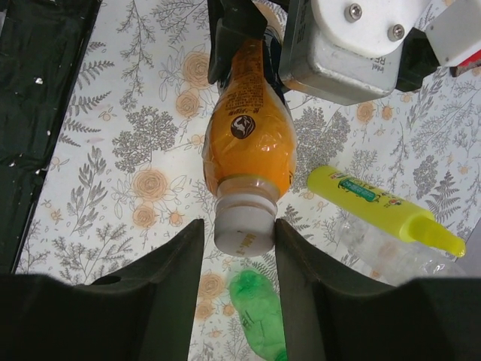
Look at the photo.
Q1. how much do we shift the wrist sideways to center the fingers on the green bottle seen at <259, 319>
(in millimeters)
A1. right 23 millimeters

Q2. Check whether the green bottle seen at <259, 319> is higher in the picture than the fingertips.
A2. no

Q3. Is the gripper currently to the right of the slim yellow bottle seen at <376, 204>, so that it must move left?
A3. no

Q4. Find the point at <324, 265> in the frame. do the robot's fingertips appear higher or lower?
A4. higher

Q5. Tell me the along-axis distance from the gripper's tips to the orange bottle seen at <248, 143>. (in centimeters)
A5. 2.9 centimeters

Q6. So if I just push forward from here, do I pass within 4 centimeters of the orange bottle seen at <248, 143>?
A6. yes

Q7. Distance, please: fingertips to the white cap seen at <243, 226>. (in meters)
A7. 0.019 meters

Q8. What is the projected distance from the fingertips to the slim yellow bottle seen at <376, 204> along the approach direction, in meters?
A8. 0.099 meters

